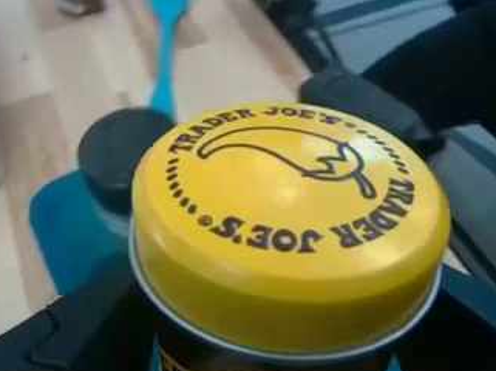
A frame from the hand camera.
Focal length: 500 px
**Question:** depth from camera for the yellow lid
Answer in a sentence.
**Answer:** The yellow lid lies at roughly 6.8 centimetres from the camera.

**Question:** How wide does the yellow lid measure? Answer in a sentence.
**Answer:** Width-wise, the yellow lid comes in at 4.4 centimetres.

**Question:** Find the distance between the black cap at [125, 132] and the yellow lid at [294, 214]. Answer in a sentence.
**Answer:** The yellow lid at [294, 214] lies at a distance from the black cap at [125, 132] of about 15.3 centimetres.

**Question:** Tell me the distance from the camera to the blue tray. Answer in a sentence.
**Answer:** Looking through the camera, the blue tray is about 25.3 centimetres away.

